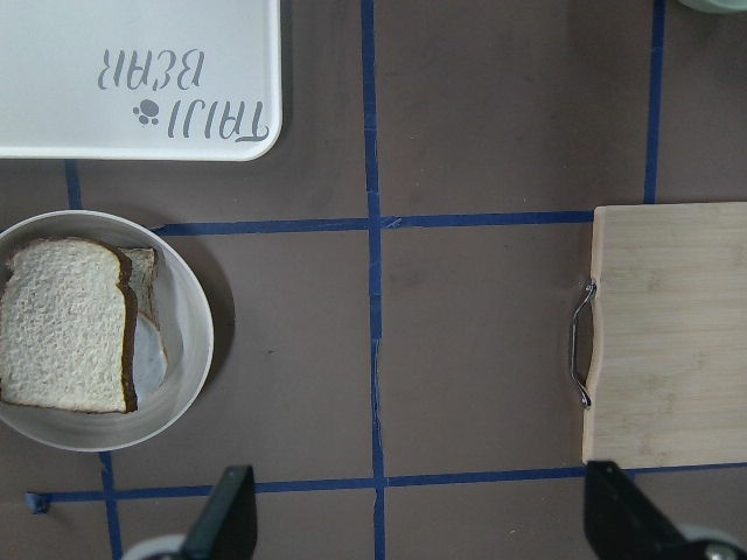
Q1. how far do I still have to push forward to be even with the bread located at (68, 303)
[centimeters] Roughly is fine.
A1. 28 cm

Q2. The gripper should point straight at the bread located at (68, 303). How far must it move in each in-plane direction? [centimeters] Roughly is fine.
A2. left: 26 cm, up: 1 cm

